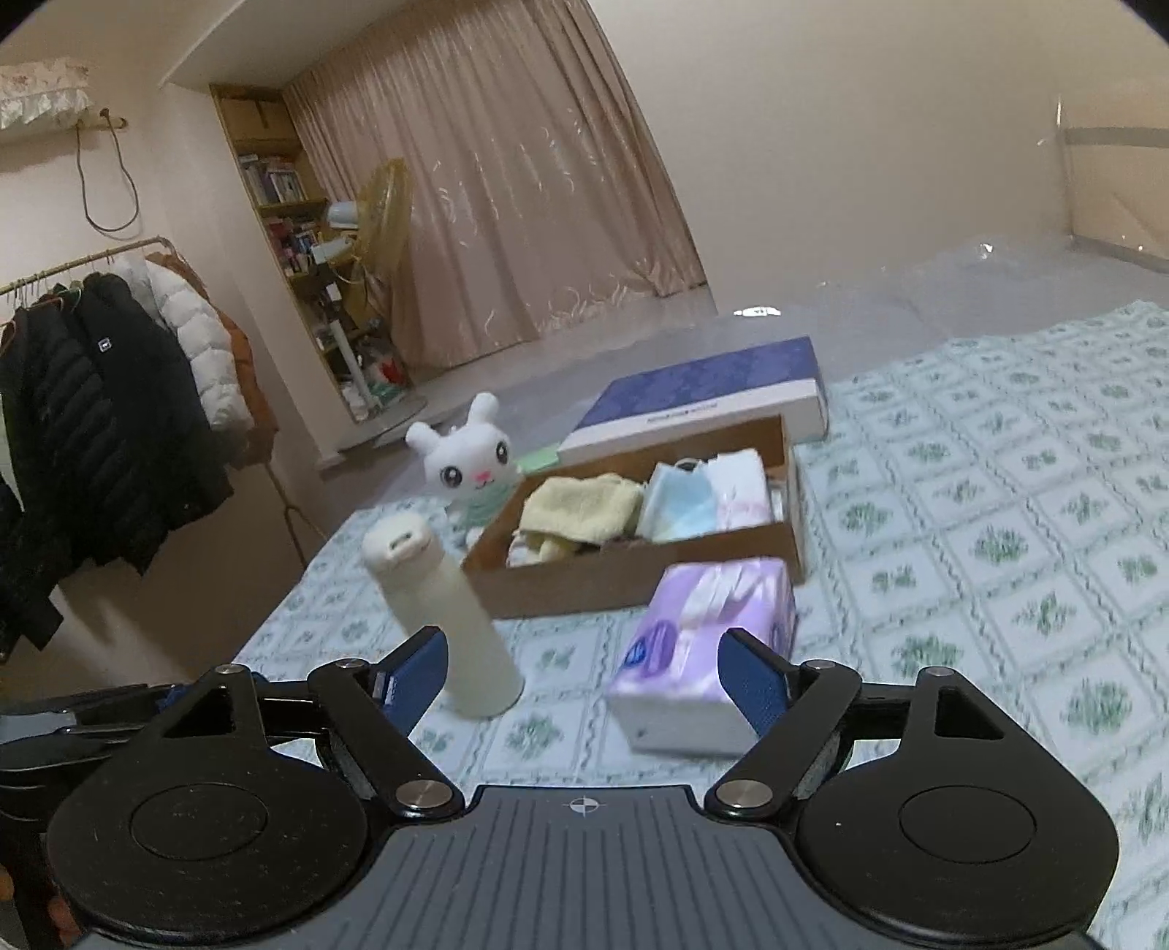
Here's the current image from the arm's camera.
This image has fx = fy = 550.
Query: In this image, is the yellow towel located at (598, 509) narrower than 13 centimetres?
Result: Yep.
Query: Tell me the actual length of the yellow towel located at (598, 509).
Result: 11.2 centimetres.
Query: Estimate how far from the lens the purple tissue pack is.
Result: 31.1 centimetres.
Query: Which has the lower depth value, the white bunny plush or the yellow towel located at (598, 509)?
Result: The yellow towel.
